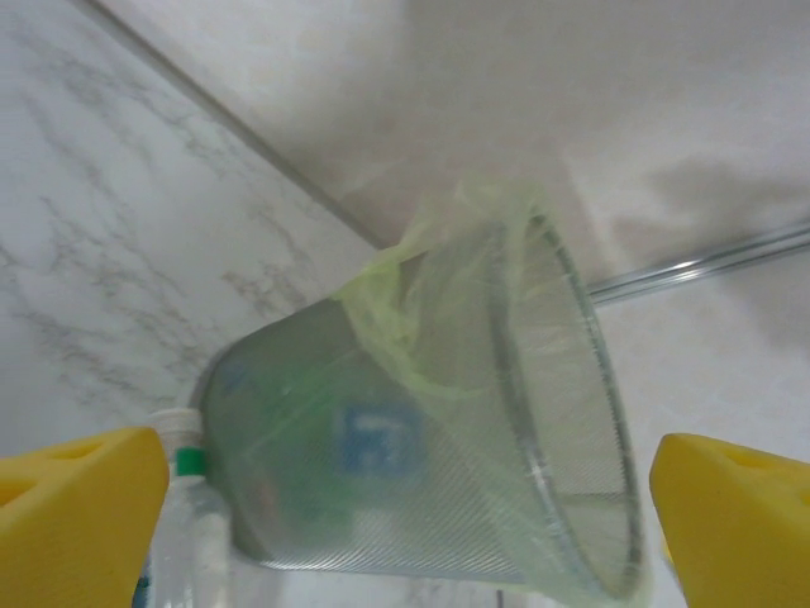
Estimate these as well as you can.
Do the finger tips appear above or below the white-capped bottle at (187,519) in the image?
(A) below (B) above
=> (B) above
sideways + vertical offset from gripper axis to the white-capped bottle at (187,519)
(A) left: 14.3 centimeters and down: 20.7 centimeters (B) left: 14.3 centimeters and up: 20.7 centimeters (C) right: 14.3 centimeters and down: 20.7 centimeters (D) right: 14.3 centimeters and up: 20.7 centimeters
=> (A) left: 14.3 centimeters and down: 20.7 centimeters
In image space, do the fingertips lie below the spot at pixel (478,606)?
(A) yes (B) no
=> (B) no
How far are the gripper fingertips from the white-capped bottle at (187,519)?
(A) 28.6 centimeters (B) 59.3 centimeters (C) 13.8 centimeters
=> (A) 28.6 centimeters
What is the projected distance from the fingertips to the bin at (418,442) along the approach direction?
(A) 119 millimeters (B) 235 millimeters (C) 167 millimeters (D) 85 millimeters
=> (A) 119 millimeters
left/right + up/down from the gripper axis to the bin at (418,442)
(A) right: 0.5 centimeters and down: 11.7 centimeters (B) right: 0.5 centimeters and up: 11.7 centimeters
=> (A) right: 0.5 centimeters and down: 11.7 centimeters
